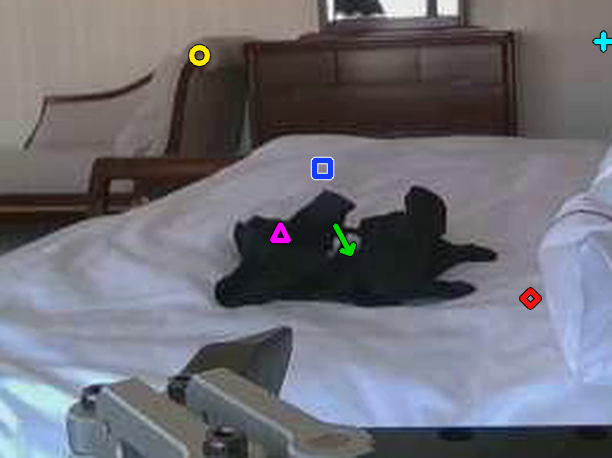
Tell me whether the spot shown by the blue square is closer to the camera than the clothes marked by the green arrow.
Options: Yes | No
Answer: No
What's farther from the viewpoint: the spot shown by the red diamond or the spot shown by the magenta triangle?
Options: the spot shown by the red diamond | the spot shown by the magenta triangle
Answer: the spot shown by the magenta triangle
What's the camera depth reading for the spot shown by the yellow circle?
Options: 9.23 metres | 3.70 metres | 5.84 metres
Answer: 3.70 metres
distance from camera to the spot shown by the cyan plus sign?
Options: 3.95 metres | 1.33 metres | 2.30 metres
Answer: 3.95 metres
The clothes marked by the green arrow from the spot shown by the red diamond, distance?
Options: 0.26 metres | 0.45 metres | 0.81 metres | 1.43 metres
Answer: 0.26 metres
